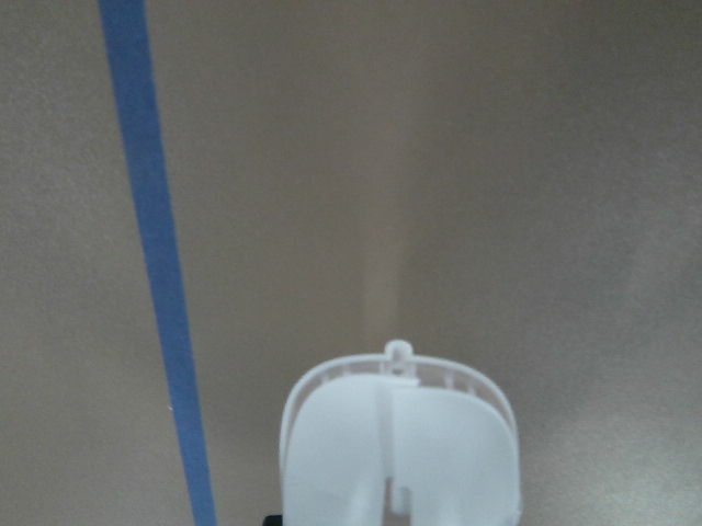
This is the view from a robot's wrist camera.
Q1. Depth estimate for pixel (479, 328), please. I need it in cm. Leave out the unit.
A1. 16.9

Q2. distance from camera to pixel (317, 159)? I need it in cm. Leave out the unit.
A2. 13.7

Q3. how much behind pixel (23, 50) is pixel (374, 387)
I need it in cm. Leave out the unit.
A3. 2.8

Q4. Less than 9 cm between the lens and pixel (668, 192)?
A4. No.

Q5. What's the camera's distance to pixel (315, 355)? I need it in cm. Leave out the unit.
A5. 17.5

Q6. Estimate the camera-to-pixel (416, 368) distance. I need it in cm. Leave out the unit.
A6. 17.7

